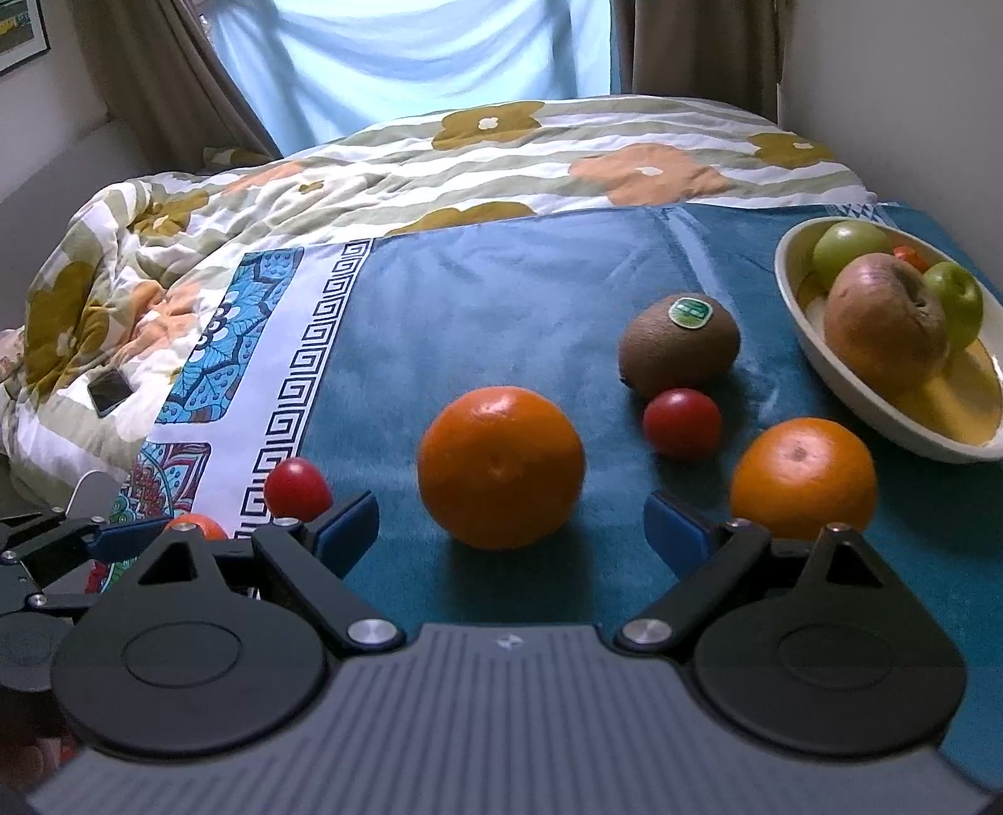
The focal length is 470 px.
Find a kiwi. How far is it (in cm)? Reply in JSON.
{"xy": [663, 355], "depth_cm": 19.8}
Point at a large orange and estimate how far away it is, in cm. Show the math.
Location: (499, 459)
Edge pixels: (417, 471), (585, 464)
Size in pixels = √((585 - 417)² + (471 - 464)²) = 168 px
Physical size ≈ 6.0 cm
Distance = focal length · physical size / size in pixels = 470 · 6.0 / 168 = 16.8 cm
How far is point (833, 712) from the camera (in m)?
0.034
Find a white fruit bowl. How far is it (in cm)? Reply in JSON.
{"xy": [792, 264], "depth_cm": 23.4}
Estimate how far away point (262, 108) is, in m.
1.263
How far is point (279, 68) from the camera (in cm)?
116.6
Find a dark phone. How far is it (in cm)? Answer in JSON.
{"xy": [110, 389], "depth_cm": 59.8}
